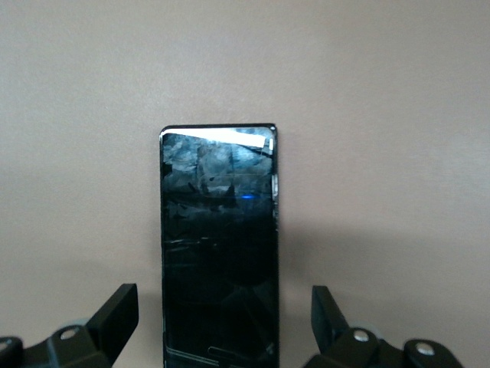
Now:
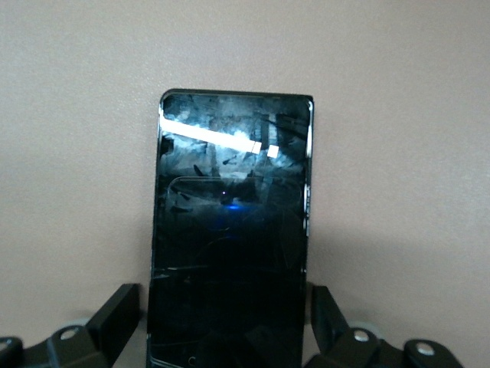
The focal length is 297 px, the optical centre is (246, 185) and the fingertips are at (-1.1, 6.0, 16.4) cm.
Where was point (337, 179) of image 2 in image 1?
[303, 184]
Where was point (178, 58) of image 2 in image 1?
[171, 100]
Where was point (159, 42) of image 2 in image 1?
[156, 88]
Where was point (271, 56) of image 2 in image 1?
[243, 92]
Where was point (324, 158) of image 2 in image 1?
[290, 169]
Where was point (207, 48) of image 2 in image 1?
[193, 90]
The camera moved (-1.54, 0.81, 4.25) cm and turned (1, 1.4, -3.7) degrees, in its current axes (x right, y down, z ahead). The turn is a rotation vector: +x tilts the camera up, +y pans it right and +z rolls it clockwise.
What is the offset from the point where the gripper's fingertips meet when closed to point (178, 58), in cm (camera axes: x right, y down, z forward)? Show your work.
Same point in image 1: (171, 100)
Lens distortion: small
With the camera's turn undone = (171, 100) rotated by (-1, -1.4, 3.7) degrees = (169, 100)
Disparity in y = 100 - 58 = 42 px
Pixels from centre = 100 - 185 = -85 px
Depth = (focal length · move down - pixels from centre · move ahead) / disparity = (297 · 0.81 - (-85) · 4.25) / 42 = (240.57 - (-361.25)) / 42 = 601.82 / 42 = 14.3 cm
Right of the camera = (x - centre x) · depth / focal length = (178 - 246) · 14.3 / 297 = -3.3 cm
Down from the camera = (y - centre y) · depth / focal length = (58 - 185) · 14.3 / 297 = -6.1 cm
Offset = (right, down, depth) - fingertips = (-3.3, -6.1, 14.3) - (-1.1, 6.0, 16.4) = (-2.2, -12.1, -2.1) cm
Is that point where the fingertips would close? no
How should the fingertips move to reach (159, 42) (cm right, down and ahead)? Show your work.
Same point in image 1: (156, 88)
Lens distortion: small
With the camera's turn undone = (156, 88) rotated by (-1, -1.4, 3.7) degrees = (155, 87)
Disparity in y = 87 - 42 = 45 px
Pixels from centre = 87 - 185 = -98 px
Depth = (focal length · move down - pixels from centre · move ahead) / disparity = (297 · 0.81 - (-98) · 4.25) / 45 = (240.57 - (-416.5)) / 45 = 657.07 / 45 = 14.6 cm
Right of the camera = (x - centre x) · depth / focal length = (159 - 246) · 14.6 / 297 = -4.3 cm
Down from the camera = (y - centre y) · depth / focal length = (42 - 185) · 14.6 / 297 = -7.0 cm
Offset = (right, down, depth) - fingertips = (-4.3, -7.0, 14.6) - (-1.1, 6.0, 16.4) = (-3.2, -13.0, -1.8) cm
Is that point where the fingertips would close? no
